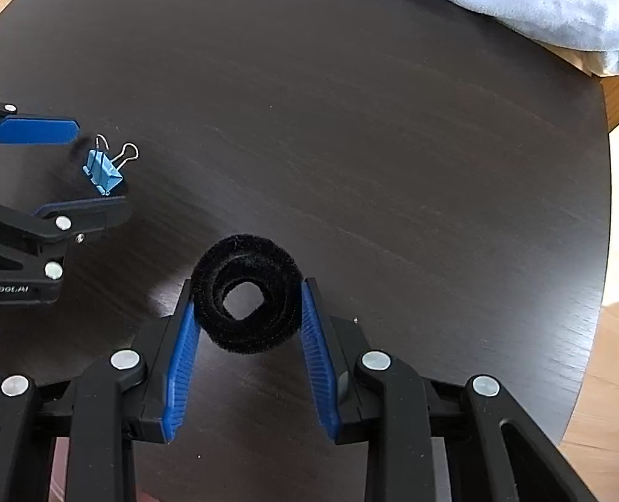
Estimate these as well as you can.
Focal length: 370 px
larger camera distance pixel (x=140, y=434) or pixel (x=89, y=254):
pixel (x=89, y=254)
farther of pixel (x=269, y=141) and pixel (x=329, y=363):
pixel (x=269, y=141)
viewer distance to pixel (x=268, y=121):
20 centimetres
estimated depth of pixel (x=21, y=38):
22 centimetres
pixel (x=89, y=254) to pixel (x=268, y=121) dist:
13 centimetres
